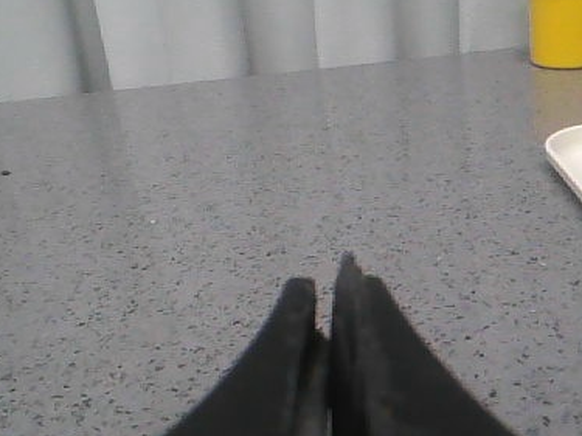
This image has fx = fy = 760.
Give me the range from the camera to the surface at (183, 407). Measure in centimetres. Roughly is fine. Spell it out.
twenty-seven centimetres
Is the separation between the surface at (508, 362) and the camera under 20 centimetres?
no
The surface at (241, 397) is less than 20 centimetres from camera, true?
yes
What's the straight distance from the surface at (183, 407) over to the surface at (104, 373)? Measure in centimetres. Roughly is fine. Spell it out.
four centimetres
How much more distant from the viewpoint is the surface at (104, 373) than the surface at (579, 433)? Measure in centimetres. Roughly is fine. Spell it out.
seven centimetres
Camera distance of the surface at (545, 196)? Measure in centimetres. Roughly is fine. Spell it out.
thirty-nine centimetres
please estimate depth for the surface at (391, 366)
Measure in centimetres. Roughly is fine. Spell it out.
nine centimetres
